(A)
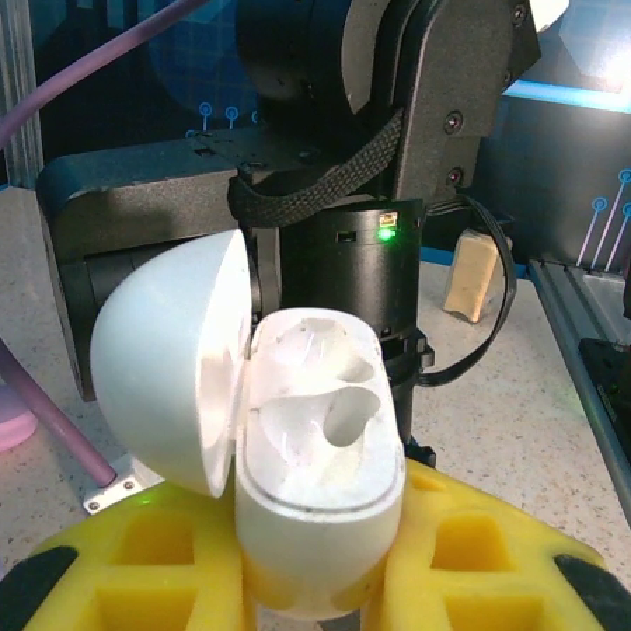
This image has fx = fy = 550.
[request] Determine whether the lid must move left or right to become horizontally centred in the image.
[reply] right
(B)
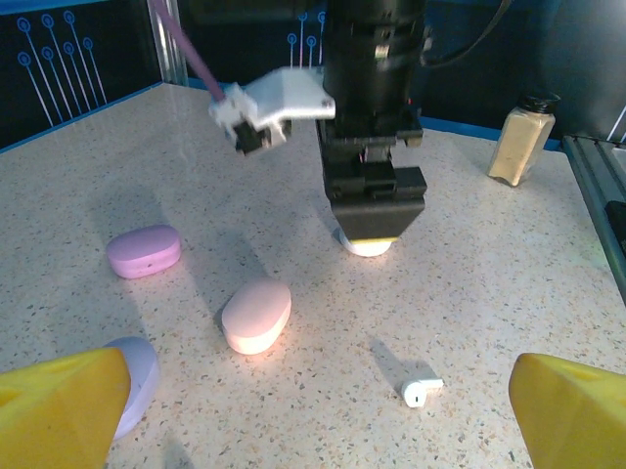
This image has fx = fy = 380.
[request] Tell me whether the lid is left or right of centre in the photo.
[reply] right
